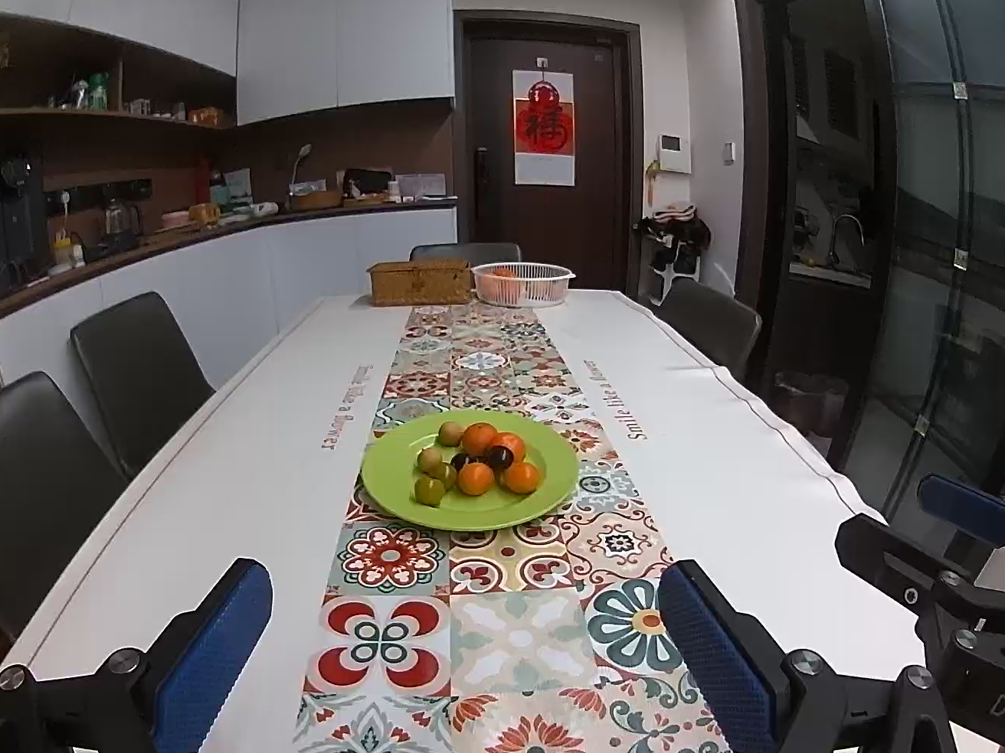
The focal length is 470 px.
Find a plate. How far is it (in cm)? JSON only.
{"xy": [387, 470], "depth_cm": 48.4}
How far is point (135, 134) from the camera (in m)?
1.271
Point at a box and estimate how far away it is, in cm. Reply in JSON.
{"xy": [442, 280], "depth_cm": 115.0}
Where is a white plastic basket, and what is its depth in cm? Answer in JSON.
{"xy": [536, 283], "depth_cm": 109.5}
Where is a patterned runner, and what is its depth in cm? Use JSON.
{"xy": [506, 732], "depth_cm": 24.6}
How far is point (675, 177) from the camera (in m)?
2.090
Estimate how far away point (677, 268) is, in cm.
207.9
